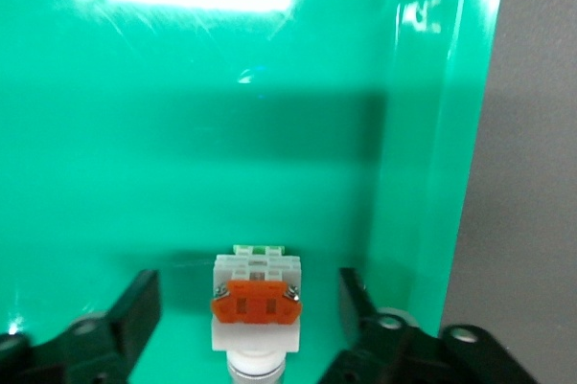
In the wrist camera's image, what's the vertical gap between the green tray @ (252, 116) and the gripper's pointing direction? Answer in centimeters. Answer in a sentence. -> The green tray @ (252, 116) is 8.0 cm up.
How far away does the green tray @ (252, 116) sit from the point where this was shot? Answer in centimeters. Answer in a sentence. -> I'd estimate 15.7 cm.
